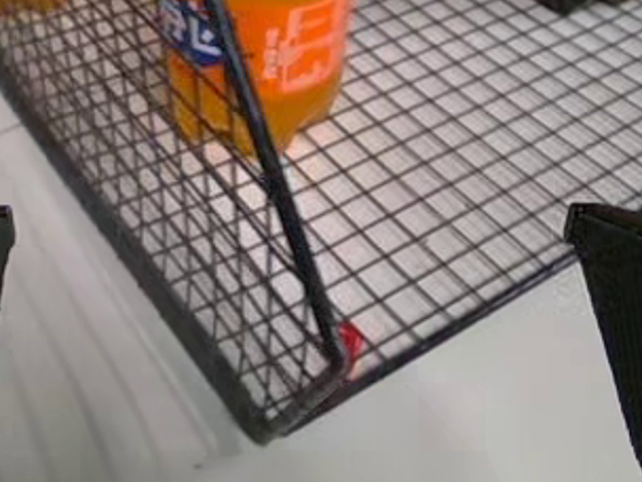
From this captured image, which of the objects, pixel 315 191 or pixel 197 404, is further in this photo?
pixel 315 191

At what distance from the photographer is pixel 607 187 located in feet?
0.97

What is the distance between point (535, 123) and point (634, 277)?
0.23 meters

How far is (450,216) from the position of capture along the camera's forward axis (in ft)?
0.92

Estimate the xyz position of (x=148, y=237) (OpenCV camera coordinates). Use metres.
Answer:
(-0.056, -0.001, 0.266)

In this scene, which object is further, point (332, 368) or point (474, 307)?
point (474, 307)

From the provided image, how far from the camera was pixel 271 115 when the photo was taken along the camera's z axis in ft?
0.88

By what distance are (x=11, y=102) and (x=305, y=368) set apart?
6.05 inches

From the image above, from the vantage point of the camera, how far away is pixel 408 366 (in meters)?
0.24

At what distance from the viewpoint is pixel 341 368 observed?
0.708ft

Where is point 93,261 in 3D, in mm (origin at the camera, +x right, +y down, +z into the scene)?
(-72, 7, 257)

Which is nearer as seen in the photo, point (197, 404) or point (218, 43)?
point (218, 43)

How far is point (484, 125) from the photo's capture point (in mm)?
310

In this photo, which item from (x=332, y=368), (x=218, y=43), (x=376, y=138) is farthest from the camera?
(x=376, y=138)

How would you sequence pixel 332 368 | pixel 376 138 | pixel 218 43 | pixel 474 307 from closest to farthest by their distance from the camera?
pixel 218 43
pixel 332 368
pixel 474 307
pixel 376 138

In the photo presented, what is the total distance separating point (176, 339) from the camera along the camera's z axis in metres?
0.24

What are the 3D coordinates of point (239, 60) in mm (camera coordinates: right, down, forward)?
(-14, -31, 138)

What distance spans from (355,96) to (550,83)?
76 mm

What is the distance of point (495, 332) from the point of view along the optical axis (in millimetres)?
255

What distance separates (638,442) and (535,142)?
0.724 feet

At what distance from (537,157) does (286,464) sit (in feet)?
0.47

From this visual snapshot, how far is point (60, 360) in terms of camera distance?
0.23 m

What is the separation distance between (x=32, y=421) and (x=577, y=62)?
245 millimetres
